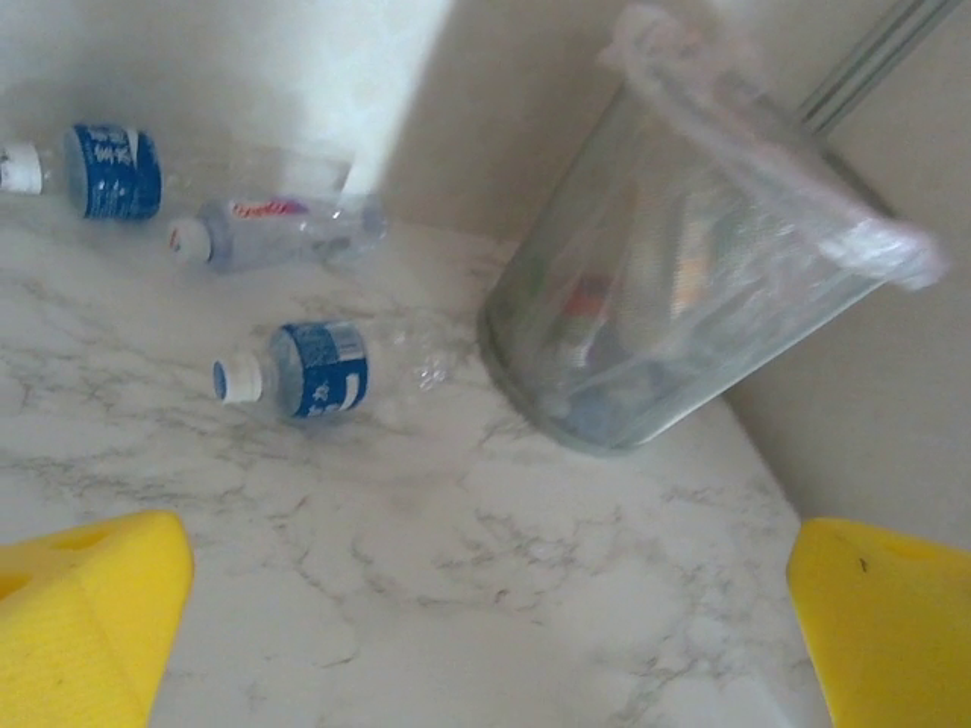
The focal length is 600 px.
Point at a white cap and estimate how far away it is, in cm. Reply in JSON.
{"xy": [237, 378], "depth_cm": 35.9}
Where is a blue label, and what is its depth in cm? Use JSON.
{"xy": [119, 155], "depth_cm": 40.1}
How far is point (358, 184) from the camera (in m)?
0.574
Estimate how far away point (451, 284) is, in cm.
59.8
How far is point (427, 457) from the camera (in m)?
0.450
